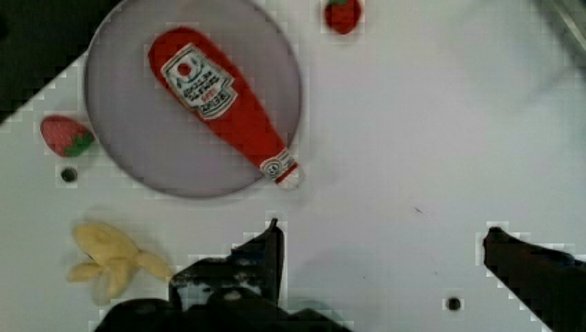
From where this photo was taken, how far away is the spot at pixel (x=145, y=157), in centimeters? 48.0
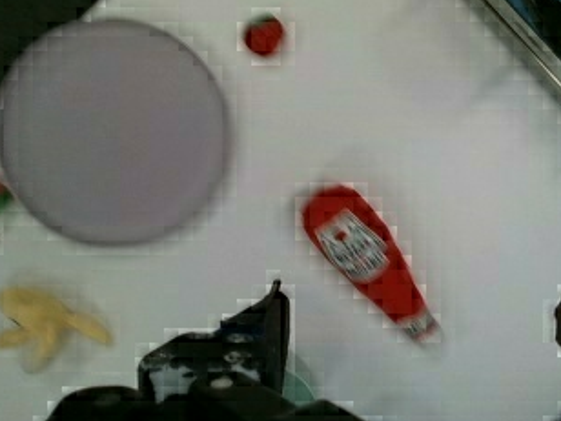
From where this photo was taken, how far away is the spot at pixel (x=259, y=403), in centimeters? 9.6
